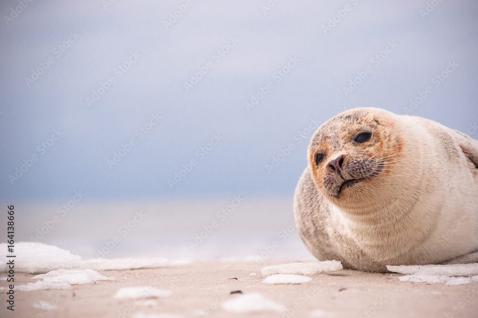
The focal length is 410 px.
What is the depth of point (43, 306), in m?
2.68
